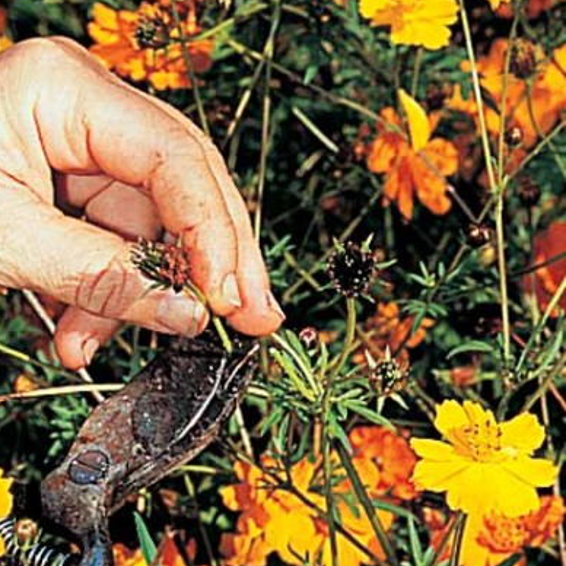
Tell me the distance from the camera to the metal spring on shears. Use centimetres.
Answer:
58.8
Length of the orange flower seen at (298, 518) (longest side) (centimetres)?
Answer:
4.7
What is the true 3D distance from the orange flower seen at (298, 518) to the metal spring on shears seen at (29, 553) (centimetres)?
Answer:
10.0
